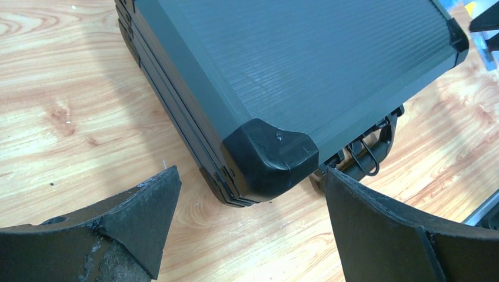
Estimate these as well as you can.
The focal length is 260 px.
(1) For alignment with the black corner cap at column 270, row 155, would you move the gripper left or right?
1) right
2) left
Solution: 1)
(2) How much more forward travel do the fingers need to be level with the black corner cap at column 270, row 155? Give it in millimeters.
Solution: 11 millimetres
